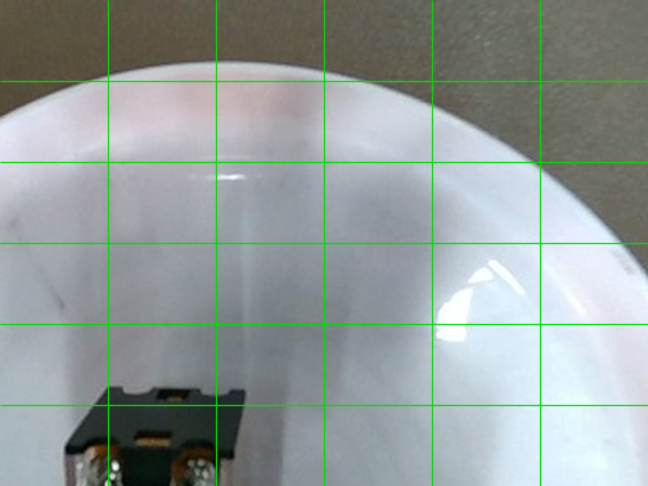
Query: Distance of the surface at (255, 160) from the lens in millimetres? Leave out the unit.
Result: 150
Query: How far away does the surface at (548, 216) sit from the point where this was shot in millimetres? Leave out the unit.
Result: 143
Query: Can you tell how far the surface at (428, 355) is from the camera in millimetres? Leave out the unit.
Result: 157
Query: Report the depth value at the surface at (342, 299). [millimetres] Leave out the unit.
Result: 156
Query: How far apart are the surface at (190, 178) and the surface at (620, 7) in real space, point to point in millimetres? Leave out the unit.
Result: 86
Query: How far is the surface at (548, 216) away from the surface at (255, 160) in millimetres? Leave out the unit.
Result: 54
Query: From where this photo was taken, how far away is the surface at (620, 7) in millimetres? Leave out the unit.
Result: 153
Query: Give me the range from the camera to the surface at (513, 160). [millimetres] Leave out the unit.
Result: 141
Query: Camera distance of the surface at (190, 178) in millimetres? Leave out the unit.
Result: 152
